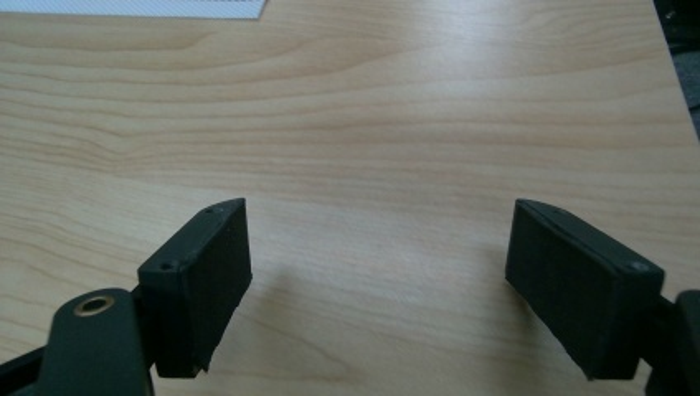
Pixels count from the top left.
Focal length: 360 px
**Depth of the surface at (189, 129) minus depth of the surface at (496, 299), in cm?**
~4.3 centimeters

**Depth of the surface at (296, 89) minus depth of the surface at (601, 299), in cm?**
~8.9 centimeters

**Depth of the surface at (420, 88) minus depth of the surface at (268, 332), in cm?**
~4.0 centimeters

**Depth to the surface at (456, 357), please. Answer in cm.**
~9.6 centimeters

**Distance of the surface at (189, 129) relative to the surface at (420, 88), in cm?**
~9.5 centimeters

